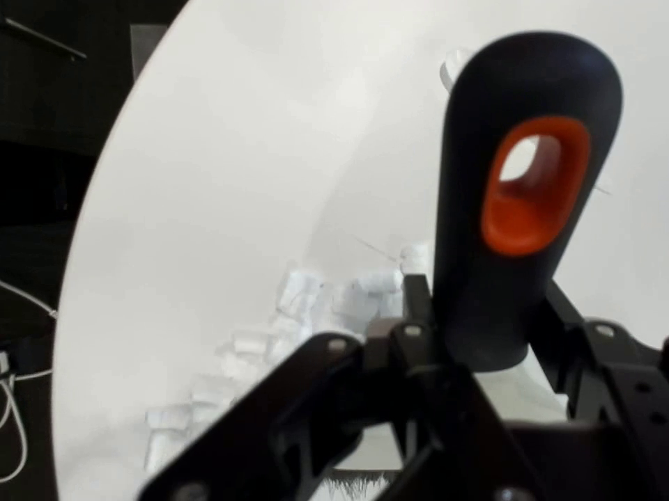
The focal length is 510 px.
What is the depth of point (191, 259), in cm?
32.3
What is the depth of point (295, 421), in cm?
9.5
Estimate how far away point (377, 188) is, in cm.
33.3
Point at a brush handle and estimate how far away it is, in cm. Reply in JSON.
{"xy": [538, 84], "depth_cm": 9.5}
